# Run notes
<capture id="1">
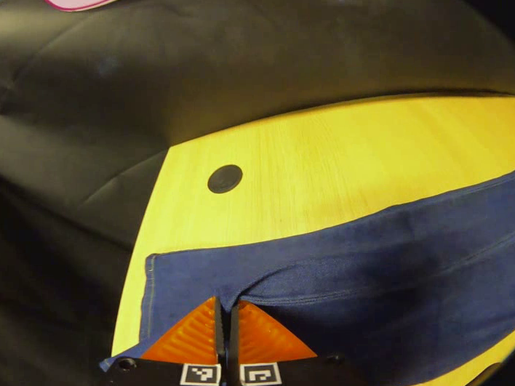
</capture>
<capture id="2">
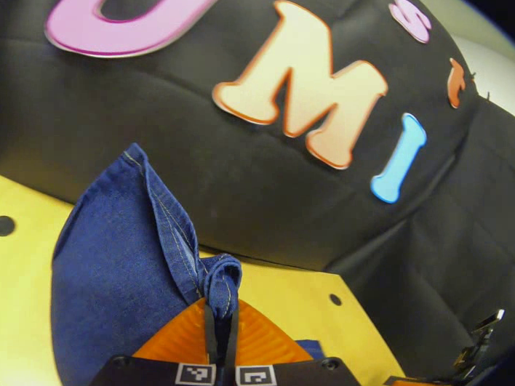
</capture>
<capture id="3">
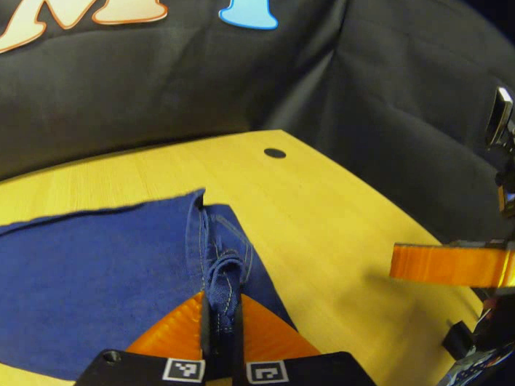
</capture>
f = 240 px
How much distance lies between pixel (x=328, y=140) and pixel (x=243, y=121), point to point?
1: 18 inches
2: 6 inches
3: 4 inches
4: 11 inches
4
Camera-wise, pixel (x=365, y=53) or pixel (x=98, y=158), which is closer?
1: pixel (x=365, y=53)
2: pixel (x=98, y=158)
2
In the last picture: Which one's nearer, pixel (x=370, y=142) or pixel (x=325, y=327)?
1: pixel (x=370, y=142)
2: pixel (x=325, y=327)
2
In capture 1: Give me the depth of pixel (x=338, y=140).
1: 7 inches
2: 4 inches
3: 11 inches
3
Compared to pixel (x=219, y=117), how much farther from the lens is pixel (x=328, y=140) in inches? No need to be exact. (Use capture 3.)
6 inches
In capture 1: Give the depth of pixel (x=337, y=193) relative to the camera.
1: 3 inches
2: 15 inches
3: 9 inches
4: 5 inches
3
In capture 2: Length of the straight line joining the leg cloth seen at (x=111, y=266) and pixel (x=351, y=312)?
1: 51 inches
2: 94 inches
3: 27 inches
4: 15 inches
3
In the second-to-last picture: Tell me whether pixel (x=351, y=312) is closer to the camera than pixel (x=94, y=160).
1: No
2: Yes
1
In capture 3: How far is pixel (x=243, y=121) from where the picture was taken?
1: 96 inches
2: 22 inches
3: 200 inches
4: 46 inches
2
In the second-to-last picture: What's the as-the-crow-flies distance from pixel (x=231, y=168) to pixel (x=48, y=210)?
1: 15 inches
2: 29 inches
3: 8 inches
1
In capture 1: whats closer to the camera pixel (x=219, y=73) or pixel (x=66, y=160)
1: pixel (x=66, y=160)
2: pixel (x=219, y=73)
2
